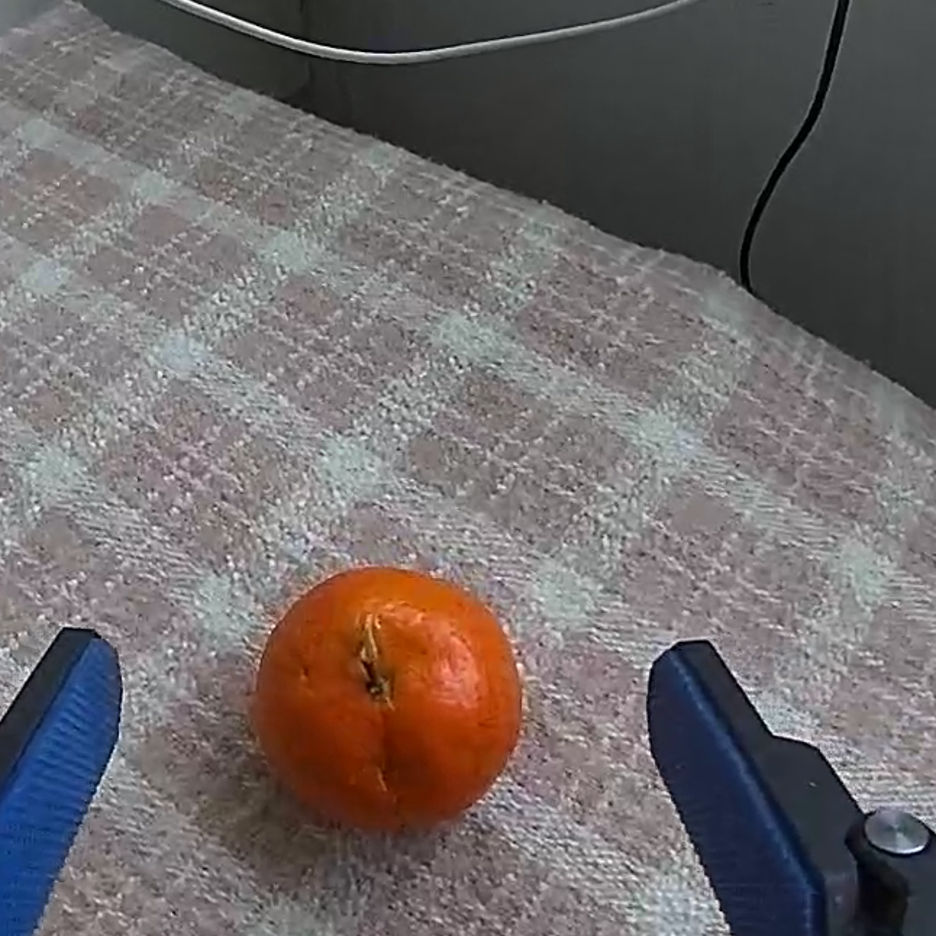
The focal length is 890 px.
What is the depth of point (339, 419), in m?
0.183
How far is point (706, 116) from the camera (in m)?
0.291
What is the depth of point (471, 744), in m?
0.120
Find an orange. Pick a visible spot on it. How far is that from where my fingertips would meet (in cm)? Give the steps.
Where the fingertips would meet: pixel (383, 664), depth ≈ 12.9 cm
Orange: pixel (387, 683), depth ≈ 12.0 cm
Ahead = object depth - fingertip depth = 12.0 - 12.9 = -0.9 cm
Right of the fingertips ≈ 0.1 cm
Down from the fingertips ≈ 0.0 cm
Straight-line distance = √(ahead² + right² + down²) = √((-0.9)² + 0.1² + 0.0²) = 0.9 cm
